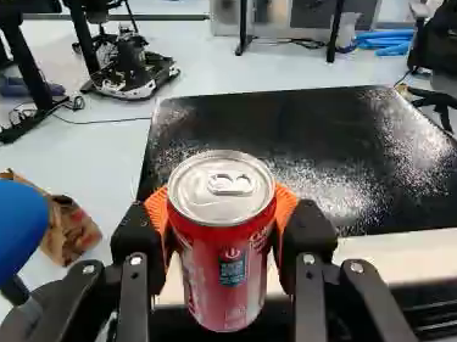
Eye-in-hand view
[request] Which is nearest the camera out of the brown paper bag and the red can? Answer in JSON.
[reply] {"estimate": "red can"}
[request] Quick check: width of the red can? Give it in mm. A rough figure will do. Answer in JSON.
[reply] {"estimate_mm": 47}
[request] Roughly how long would you say the red can is? Give it in mm. A rough figure will do. Answer in JSON.
[reply] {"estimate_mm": 117}
